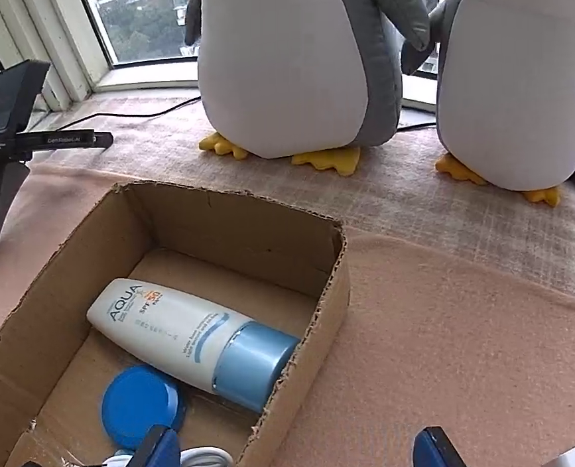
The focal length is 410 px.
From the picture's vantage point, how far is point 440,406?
0.19 meters

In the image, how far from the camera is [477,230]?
10.59 inches

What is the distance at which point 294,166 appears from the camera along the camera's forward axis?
34.4 centimetres

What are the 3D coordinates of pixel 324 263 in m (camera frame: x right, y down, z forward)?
(0.020, 0.016, 0.221)

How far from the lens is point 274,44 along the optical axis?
0.908 feet

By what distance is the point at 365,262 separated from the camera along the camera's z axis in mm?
260

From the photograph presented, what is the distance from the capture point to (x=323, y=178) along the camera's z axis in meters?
0.33

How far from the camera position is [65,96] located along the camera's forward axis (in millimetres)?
557

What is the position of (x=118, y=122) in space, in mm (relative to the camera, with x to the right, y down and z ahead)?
(-210, -149, 478)

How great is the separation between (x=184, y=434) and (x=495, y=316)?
0.19 m

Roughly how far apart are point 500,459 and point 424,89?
339mm

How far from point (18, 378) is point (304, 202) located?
9.27 inches

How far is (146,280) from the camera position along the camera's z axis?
0.27 m

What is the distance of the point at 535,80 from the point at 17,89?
43.4cm

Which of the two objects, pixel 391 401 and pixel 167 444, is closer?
pixel 167 444

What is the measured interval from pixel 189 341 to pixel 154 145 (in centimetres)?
28.0

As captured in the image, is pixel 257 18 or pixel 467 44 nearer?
pixel 467 44

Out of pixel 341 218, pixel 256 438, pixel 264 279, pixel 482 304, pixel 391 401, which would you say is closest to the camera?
pixel 256 438

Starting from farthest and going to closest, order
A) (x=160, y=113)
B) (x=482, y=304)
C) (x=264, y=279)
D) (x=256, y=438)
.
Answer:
(x=160, y=113) → (x=264, y=279) → (x=482, y=304) → (x=256, y=438)

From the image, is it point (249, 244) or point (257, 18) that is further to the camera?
point (257, 18)

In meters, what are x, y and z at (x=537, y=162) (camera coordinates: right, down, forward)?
(0.176, -0.060, 0.253)

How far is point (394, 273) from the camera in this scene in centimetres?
25.1

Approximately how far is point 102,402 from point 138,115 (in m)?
0.36
